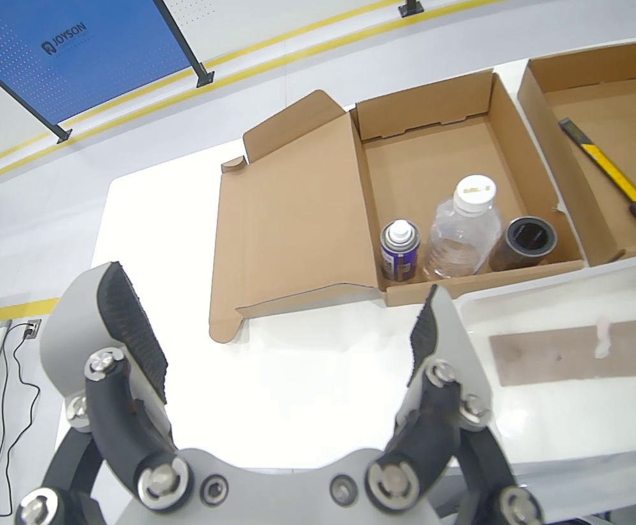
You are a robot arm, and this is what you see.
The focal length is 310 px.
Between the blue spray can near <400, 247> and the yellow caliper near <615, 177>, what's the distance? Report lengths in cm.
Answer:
32.8 cm.
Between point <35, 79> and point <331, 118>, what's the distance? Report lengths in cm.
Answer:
292.9 cm.
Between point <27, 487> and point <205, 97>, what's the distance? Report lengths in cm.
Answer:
251.2 cm.
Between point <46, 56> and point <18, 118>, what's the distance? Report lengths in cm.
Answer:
79.3 cm.
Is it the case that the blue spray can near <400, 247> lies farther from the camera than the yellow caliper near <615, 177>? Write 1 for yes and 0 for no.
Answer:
0
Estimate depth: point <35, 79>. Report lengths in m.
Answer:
2.066 m.
